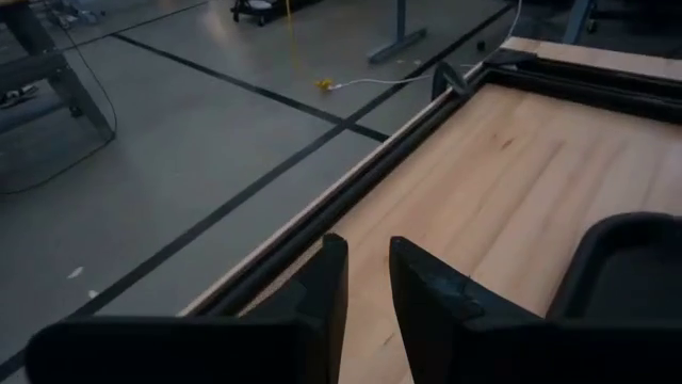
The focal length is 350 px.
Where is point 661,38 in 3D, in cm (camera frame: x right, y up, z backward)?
(222.0, 109.3, -239.2)

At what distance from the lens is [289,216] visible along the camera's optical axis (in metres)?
1.55

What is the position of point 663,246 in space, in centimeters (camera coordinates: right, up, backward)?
(25.8, -4.1, -27.5)

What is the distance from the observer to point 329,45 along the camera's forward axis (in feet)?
9.88

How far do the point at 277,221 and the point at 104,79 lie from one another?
2522 millimetres

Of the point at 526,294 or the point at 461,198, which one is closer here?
the point at 526,294

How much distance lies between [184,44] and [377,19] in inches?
75.65

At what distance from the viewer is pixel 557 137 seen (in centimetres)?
40.6

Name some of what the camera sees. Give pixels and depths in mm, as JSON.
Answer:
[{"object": "black frame rail", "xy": [352, 182], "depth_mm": 365}]

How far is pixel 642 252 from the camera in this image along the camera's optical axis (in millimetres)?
280

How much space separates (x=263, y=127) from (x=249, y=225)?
0.82m

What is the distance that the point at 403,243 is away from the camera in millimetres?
99

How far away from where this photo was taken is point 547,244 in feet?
0.98

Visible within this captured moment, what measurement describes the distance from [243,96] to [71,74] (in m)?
1.01

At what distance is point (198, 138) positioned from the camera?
83.88 inches

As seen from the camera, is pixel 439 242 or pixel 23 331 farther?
pixel 23 331

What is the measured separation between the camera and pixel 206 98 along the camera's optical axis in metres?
2.51

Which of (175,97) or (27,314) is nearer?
(27,314)
